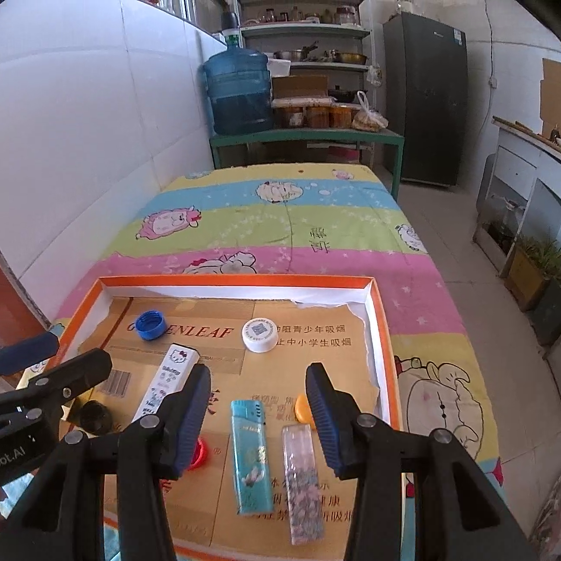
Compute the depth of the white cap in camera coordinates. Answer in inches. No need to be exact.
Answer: 9
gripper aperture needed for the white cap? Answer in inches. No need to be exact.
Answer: 1
